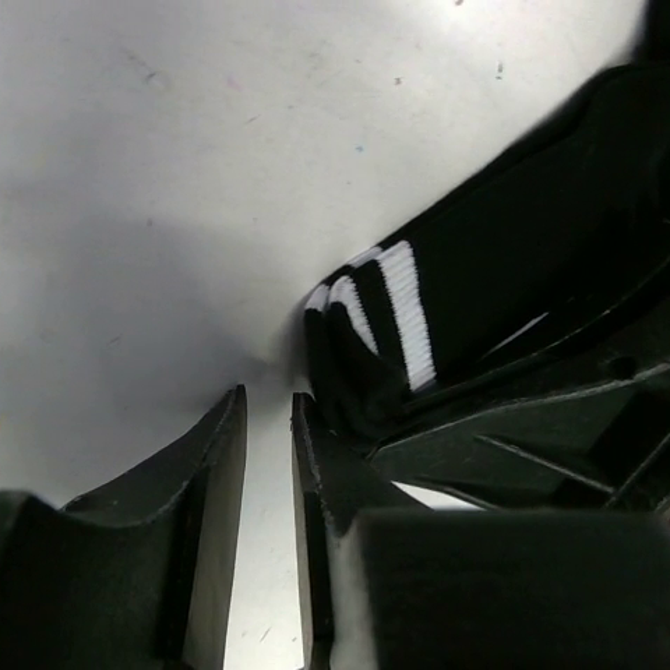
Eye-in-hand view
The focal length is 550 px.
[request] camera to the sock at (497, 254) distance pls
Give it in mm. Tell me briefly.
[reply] Roughly 173mm.
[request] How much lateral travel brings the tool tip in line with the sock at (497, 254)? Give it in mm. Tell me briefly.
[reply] My estimate is 71mm right.
